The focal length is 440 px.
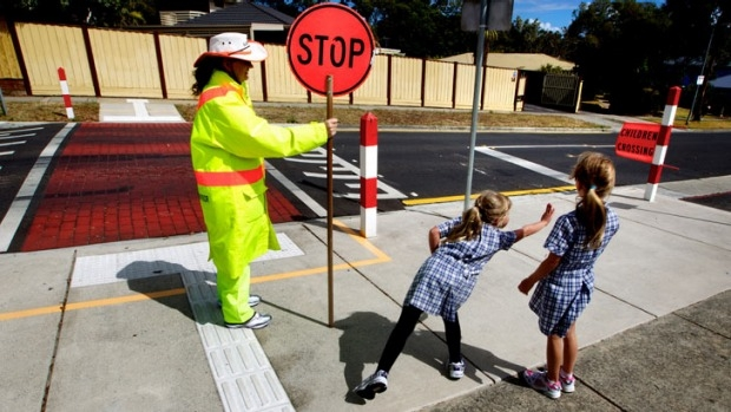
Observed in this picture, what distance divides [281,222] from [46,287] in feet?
7.73

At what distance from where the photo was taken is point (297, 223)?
17.0 feet

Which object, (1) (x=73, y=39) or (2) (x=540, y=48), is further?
(2) (x=540, y=48)

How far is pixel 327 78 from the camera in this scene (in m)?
2.81

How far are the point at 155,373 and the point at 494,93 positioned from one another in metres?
24.4

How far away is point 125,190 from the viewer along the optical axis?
585 centimetres

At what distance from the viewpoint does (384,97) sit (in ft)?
65.8

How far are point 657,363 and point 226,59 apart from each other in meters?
3.40

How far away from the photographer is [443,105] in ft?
72.2

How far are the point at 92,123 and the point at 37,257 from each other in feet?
27.1

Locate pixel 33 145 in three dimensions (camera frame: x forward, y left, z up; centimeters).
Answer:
(802, 612, 111)

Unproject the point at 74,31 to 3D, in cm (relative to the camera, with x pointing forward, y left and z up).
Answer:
(1423, 950, 571)

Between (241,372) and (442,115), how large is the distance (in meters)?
16.8

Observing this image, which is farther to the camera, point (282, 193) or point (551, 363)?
point (282, 193)

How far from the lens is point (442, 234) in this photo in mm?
2441

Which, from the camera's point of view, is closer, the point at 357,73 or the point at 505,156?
the point at 357,73

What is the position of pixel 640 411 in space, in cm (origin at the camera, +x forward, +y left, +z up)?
(245, -155, -115)

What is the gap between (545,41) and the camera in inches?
2628

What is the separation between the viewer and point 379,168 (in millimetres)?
8273

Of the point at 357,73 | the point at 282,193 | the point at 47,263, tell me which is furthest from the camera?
the point at 282,193

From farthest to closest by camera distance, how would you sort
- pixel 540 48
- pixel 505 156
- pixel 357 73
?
pixel 540 48 > pixel 505 156 > pixel 357 73

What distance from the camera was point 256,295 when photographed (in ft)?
11.5

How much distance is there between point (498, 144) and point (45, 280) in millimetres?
11003
